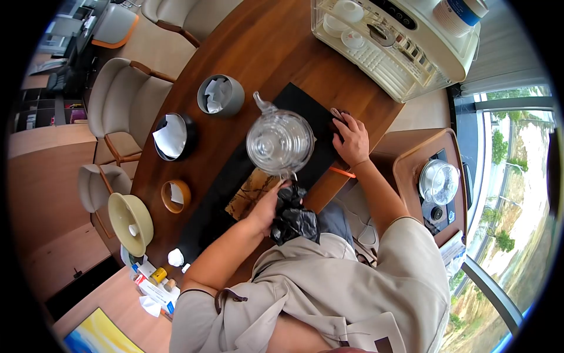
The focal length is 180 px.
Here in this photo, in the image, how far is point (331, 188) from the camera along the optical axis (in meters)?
0.575

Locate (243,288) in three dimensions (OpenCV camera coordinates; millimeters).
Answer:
(-73, 198, 266)

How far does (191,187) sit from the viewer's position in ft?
2.041

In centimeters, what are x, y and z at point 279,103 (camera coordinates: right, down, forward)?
(-1.7, -21.4, 51.6)

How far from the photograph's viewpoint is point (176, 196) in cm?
64.9

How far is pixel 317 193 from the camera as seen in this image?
559 mm

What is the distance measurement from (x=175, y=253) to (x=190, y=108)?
640mm

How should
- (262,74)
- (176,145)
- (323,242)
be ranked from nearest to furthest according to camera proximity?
(323,242) → (262,74) → (176,145)

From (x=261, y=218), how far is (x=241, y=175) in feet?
0.948

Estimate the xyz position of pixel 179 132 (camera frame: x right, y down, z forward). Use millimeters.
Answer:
(-417, -165, 613)

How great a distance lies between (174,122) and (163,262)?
818mm

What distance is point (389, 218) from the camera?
34.0 centimetres

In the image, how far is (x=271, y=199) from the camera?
334 mm

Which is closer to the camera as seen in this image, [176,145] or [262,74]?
[262,74]

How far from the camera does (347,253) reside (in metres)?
0.471

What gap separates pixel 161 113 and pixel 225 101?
1.142ft

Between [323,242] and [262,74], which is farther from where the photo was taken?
[262,74]

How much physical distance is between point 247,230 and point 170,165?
543mm

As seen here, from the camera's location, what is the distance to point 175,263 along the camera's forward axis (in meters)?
0.640

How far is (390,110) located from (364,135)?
0.182 m

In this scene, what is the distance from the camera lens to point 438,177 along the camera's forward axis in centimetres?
48.3

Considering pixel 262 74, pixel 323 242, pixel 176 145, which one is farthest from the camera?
pixel 176 145
